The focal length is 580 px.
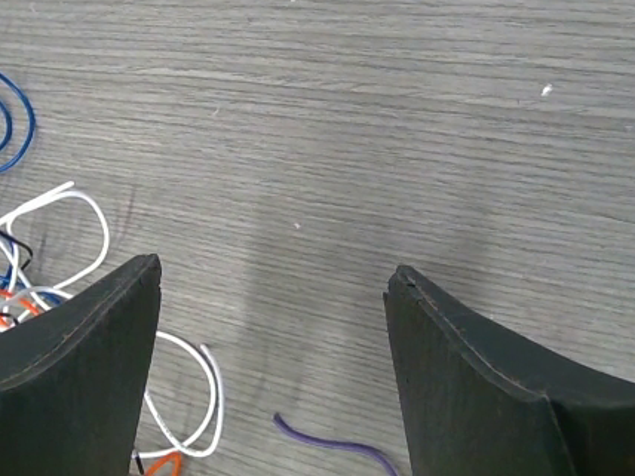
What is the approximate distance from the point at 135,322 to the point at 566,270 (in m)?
0.127

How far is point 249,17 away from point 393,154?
0.248ft

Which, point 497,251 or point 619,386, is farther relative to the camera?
point 497,251

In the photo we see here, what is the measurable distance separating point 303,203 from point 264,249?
21 millimetres

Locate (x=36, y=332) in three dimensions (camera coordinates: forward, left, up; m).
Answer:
(0.093, 0.046, -0.016)

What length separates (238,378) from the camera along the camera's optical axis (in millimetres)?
207

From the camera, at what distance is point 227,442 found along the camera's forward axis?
0.207 metres

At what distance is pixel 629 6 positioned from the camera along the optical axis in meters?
0.178

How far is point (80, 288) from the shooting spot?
225mm

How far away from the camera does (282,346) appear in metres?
0.203

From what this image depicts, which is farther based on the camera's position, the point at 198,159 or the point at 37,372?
the point at 198,159

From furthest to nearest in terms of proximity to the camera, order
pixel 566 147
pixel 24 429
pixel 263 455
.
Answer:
pixel 263 455, pixel 566 147, pixel 24 429

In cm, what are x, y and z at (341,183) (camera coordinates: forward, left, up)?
(19.9, -0.8, 1.9)

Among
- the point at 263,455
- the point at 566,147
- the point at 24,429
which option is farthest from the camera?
the point at 263,455

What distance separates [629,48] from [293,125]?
0.108 metres

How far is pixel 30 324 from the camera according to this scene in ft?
0.318

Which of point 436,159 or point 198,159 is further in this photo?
point 198,159

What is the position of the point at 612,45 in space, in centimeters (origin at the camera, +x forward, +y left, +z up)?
(17.9, -9.0, 5.9)

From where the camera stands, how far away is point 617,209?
0.177 metres

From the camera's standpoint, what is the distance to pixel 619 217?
17.7 centimetres

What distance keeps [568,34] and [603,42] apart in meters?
0.010

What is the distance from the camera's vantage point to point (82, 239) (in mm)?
226

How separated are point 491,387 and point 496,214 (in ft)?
0.380
